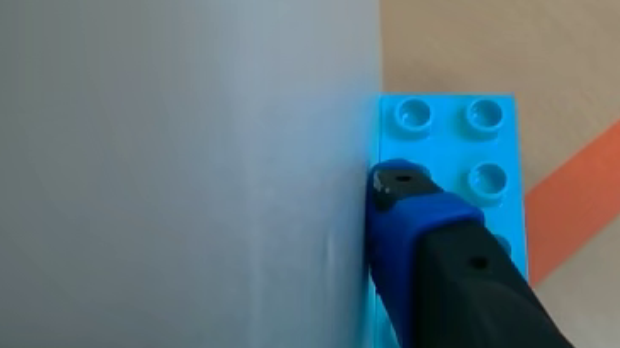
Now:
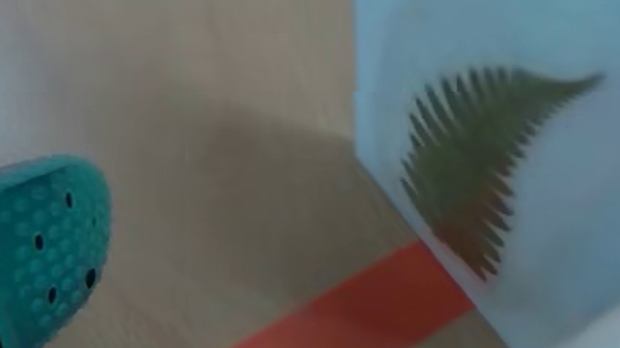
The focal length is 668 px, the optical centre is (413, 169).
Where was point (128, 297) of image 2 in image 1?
out of view
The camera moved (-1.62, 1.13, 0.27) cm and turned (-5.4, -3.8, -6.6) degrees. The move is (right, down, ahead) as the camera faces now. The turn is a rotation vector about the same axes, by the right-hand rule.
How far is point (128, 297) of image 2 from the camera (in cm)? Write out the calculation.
Match in image 1: out of view, so can't triangulate
Depth by eye ~ 15.2 cm
